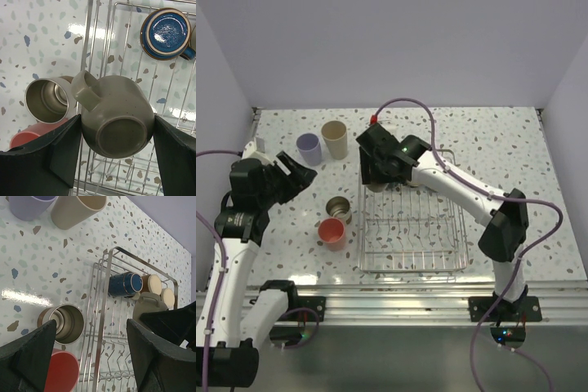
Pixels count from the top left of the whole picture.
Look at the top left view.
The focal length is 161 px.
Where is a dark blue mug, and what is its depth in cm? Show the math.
Position in the image: (165, 32)
Edge pixels: (140, 35), (190, 32)
Size in pixels = sqrt((190 - 140)^2 + (35 - 32)^2) = 50 px
True size ≈ 6.0 cm
Depth = focal length * true size / size in pixels = 161 * 6.0 / 50 = 19.3 cm
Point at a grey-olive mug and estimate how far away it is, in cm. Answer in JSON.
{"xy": [116, 116], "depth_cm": 11.1}
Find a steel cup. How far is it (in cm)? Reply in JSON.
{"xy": [46, 100], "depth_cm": 31.1}
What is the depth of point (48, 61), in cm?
32.8
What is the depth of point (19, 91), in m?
0.36
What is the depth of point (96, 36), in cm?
30.3
